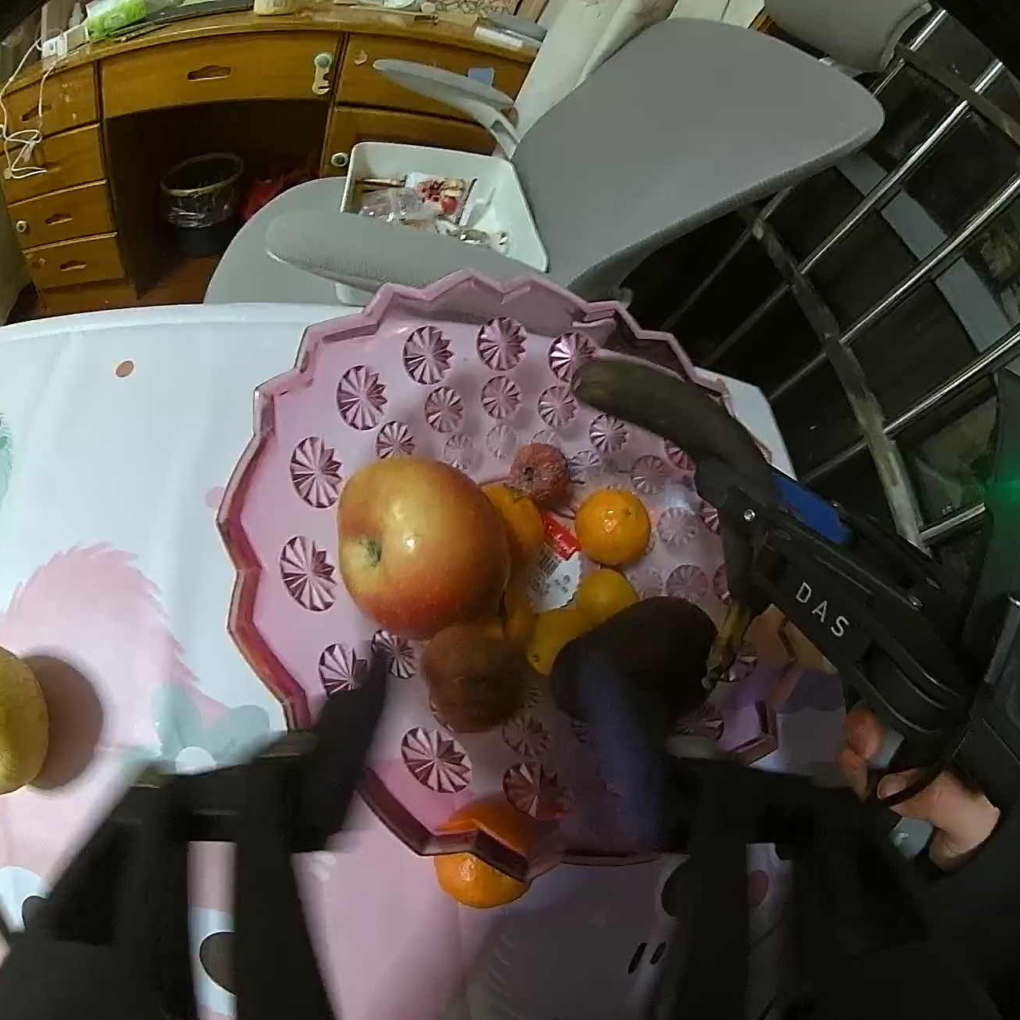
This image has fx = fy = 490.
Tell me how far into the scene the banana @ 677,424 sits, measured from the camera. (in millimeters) 182 mm.
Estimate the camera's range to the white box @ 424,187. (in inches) 22.8 in.
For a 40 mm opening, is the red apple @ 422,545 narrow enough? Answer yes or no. No.
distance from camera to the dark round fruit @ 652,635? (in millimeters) 177 mm.
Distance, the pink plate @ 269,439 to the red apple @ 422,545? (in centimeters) 7.1 cm.
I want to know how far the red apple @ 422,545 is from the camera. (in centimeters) 15.1 cm.
